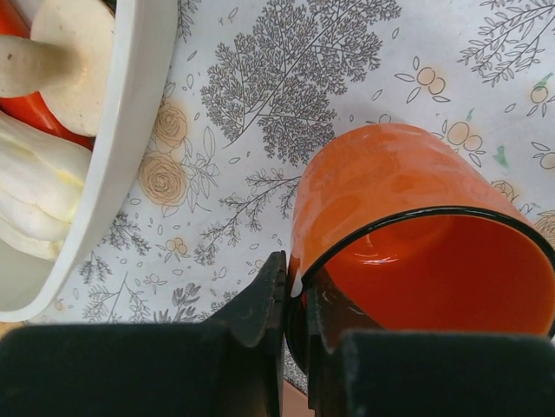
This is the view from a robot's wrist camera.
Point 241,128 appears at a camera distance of 9.5 inches.
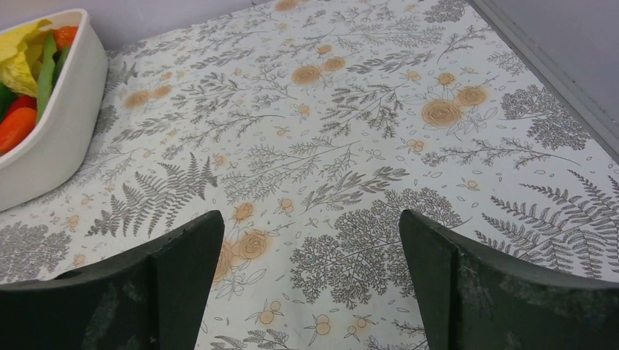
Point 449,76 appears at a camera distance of 14.5 inches.
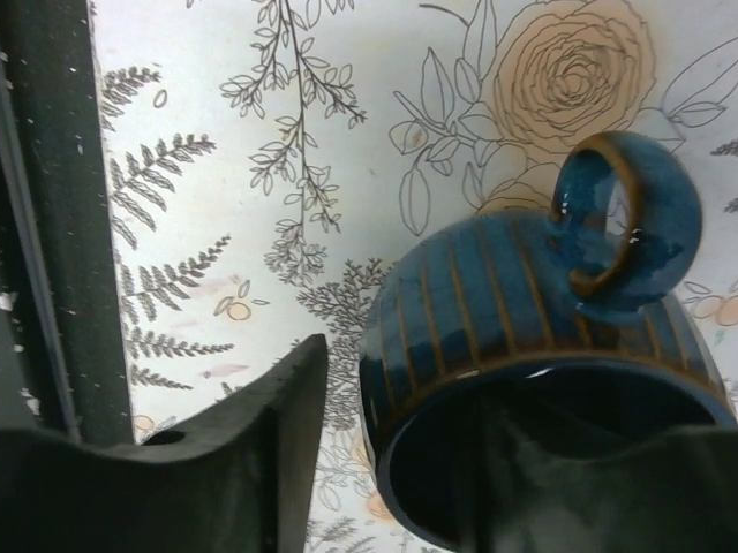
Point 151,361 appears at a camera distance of 7.0 inches.
